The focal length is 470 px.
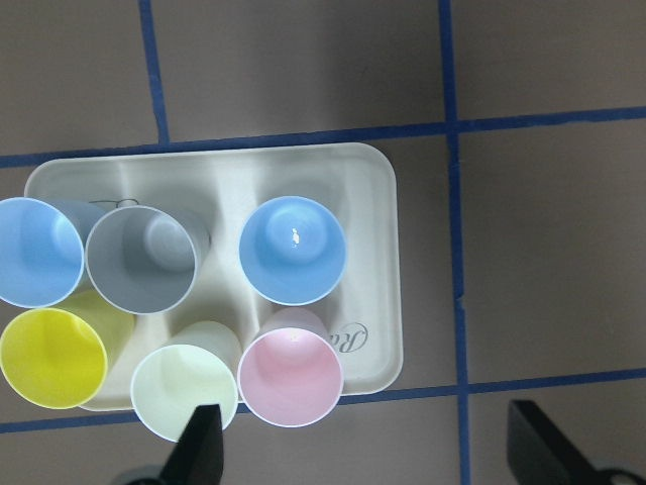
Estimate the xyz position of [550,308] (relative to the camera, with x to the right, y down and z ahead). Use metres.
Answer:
(0.205, 0.059, 0.426)

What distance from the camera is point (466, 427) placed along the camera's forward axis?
0.445m

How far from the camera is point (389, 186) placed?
0.398 m

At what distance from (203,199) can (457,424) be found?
31.3 centimetres

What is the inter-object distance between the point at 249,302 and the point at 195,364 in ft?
0.226

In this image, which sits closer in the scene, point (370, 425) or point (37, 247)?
point (37, 247)

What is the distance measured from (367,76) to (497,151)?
0.127 m

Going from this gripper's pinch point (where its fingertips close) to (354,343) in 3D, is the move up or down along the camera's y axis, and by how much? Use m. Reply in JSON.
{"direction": "down", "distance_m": 0.031}

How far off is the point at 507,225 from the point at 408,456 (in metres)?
0.236

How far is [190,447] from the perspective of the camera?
120mm

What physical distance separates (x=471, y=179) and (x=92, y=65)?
32.8cm

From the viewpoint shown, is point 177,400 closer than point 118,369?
Yes

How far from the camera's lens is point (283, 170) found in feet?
1.284

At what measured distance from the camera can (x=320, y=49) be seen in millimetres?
381

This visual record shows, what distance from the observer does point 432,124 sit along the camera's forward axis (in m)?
0.395

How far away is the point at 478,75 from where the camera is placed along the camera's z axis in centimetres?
38.8

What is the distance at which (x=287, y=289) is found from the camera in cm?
34.3

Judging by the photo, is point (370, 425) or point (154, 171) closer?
point (154, 171)

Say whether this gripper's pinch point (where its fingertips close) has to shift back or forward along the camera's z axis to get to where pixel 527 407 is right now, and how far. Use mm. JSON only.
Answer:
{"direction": "back", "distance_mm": 24}

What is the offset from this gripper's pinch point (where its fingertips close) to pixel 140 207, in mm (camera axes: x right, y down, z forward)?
(-136, -82, 152)

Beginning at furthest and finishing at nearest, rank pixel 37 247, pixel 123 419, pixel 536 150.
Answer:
pixel 123 419 → pixel 536 150 → pixel 37 247

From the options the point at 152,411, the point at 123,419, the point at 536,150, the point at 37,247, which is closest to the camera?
the point at 152,411

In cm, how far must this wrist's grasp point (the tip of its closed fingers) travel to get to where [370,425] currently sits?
30.5

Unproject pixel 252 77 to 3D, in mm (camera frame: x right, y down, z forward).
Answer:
(-60, -137, 383)

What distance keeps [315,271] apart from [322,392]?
0.092 meters

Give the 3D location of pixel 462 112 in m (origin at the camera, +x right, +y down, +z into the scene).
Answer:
(0.115, -0.111, 0.393)

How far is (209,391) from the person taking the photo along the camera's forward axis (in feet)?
1.171
